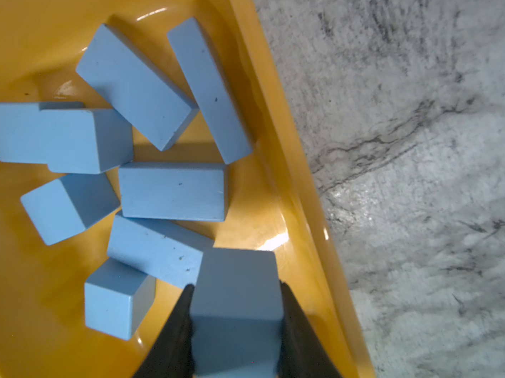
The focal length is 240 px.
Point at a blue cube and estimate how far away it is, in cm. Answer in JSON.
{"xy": [76, 200], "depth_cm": 12.7}
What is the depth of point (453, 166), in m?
0.128
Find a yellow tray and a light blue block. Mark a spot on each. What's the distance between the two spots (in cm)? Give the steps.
Yellow tray: at (4, 19), depth ~ 10.2 cm
Light blue block: at (118, 287), depth ~ 13.5 cm
Offset in the image plane ~ 12.8 cm
Depth offset = 13.5 - 10.2 = 3.3 cm
Straight-line distance = sqrt(offset in the image plane**2 + depth offset**2) = sqrt(12.8**2 + 3.3**2) = 13.2 cm
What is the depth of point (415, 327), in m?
0.149
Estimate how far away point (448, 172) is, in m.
0.129
